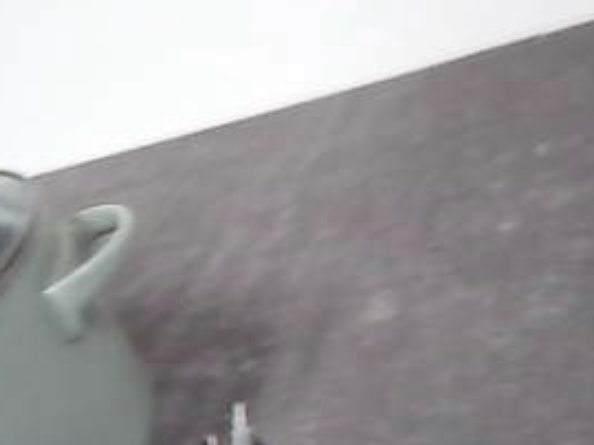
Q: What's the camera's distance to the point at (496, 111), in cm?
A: 67.2 centimetres.
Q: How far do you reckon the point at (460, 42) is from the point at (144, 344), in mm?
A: It comes to 360 millimetres.
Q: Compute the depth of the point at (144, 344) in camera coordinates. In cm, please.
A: Estimated at 57.4 centimetres.
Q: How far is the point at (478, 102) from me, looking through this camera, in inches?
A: About 27.5 inches.
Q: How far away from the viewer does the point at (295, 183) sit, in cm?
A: Approximately 69.2 centimetres.
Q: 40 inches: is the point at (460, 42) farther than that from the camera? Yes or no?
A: No.
